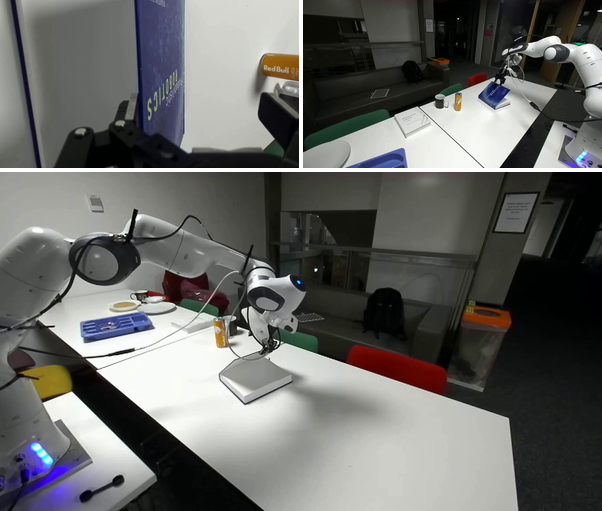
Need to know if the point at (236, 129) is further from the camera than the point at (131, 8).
yep
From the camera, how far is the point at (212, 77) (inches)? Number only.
16.4
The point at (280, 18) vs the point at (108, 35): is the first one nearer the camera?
nope
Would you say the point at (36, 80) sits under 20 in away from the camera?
yep
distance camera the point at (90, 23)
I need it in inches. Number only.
10.5
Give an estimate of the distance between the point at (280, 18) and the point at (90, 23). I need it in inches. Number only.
18.9
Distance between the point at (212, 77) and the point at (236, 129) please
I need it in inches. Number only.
6.1
